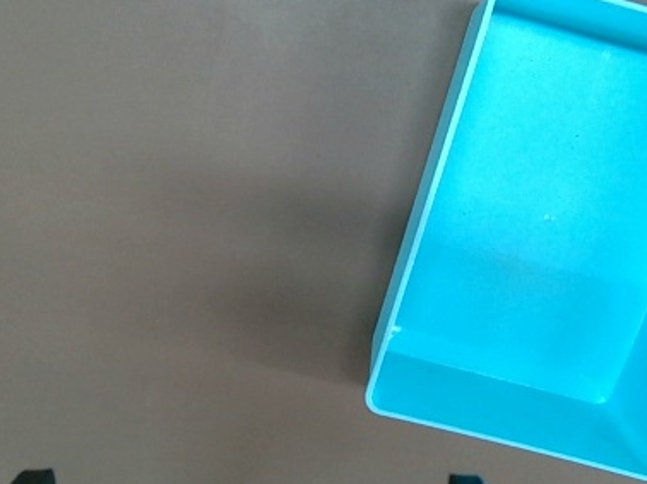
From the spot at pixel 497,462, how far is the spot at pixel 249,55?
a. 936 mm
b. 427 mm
b
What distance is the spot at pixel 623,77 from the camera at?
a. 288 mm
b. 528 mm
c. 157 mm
b
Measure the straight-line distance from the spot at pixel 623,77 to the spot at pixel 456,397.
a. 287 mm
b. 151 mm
a
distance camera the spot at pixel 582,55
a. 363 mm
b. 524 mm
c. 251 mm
b
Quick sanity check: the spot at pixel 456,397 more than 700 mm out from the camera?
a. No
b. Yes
a
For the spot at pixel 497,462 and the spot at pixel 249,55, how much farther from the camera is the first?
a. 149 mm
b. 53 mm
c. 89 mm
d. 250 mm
c
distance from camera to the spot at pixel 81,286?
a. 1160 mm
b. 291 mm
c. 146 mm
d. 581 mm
d
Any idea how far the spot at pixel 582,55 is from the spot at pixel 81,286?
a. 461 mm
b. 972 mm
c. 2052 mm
a
